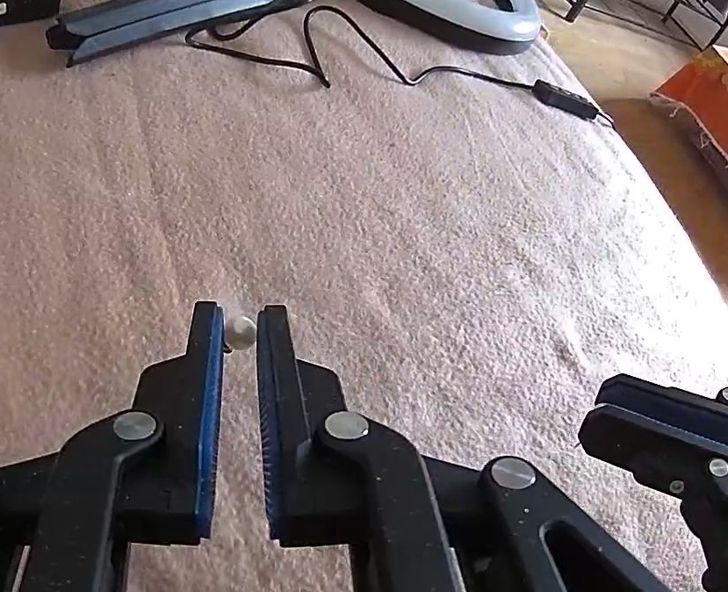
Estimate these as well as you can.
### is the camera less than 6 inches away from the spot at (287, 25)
nope

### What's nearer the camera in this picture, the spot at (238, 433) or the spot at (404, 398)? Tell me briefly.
I'd say the spot at (238, 433).

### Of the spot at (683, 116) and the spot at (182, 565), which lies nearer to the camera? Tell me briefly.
The spot at (182, 565) is nearer the lens.

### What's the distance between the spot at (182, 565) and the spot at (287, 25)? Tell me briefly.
About 12.0 inches.

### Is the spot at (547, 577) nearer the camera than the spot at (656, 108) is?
yep

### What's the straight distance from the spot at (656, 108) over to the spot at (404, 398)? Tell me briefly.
Somewhere around 65.4 inches.

